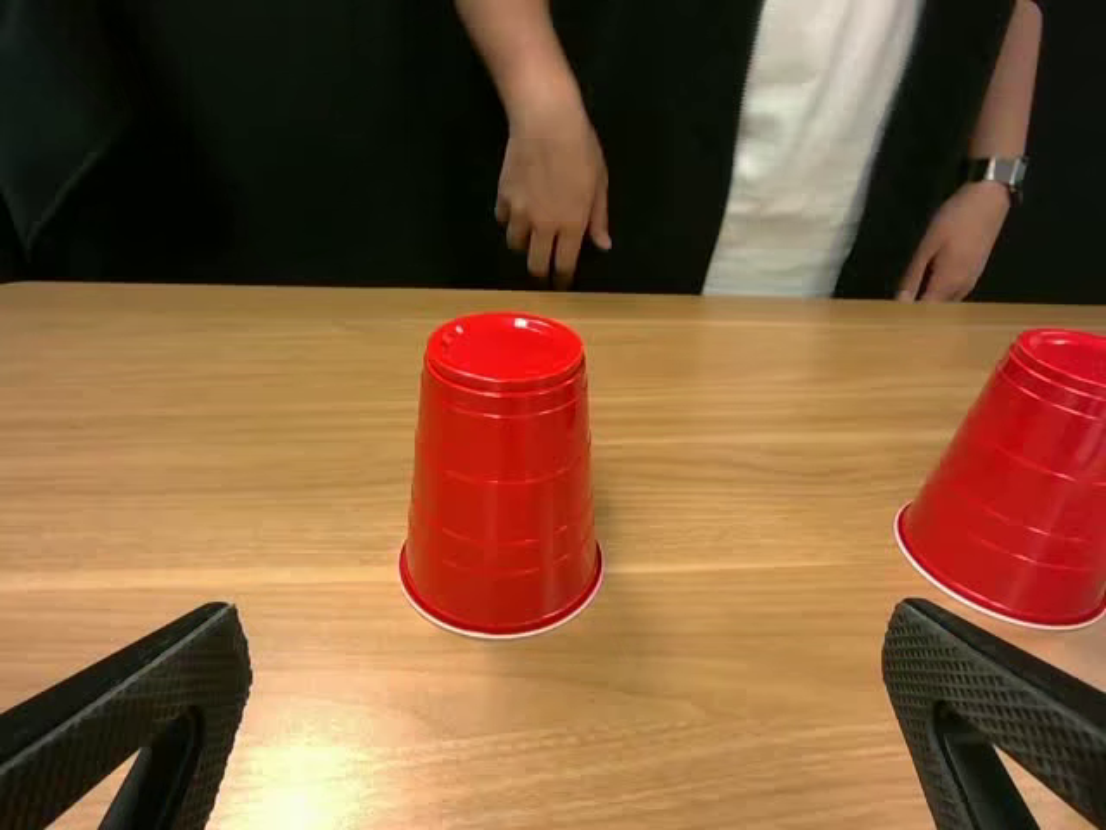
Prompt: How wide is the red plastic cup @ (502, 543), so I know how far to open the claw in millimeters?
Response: about 69 mm

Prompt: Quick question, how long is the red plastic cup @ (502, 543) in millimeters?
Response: about 133 mm

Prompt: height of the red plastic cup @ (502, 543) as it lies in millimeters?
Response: about 117 mm

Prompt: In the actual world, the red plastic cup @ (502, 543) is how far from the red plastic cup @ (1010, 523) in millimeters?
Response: about 219 mm

